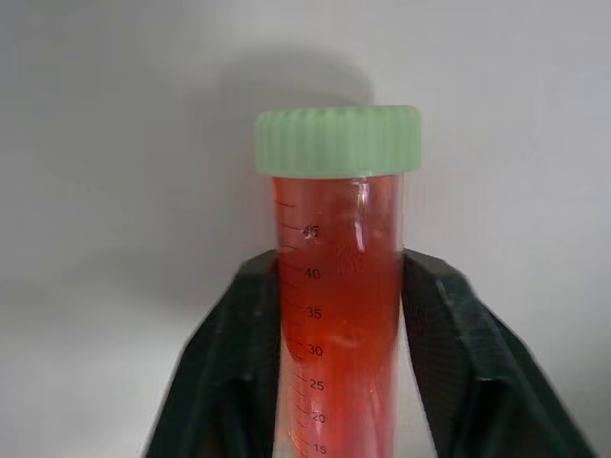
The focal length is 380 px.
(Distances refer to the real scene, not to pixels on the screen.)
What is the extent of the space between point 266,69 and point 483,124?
5.6 cm

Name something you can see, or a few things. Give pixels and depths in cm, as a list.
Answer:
- red tube (338, 286): 8.5 cm

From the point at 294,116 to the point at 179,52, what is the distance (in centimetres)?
3.6

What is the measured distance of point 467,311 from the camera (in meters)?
0.070

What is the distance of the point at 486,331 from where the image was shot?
6.7 centimetres

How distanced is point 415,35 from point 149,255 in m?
0.087

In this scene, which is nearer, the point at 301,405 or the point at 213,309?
the point at 213,309

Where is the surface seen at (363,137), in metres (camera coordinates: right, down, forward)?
(0.012, -0.019, 0.077)

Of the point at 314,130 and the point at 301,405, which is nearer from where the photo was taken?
the point at 314,130

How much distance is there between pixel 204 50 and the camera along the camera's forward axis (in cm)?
9.0

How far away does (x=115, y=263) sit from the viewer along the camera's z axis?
103mm

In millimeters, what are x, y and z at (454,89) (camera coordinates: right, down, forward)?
(37, -35, 92)

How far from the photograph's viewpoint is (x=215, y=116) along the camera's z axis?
0.304ft

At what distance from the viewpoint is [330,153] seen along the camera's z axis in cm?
7.7

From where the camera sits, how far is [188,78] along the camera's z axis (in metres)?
0.092

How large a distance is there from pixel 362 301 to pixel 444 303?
0.79 inches

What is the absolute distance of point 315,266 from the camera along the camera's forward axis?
0.085 m
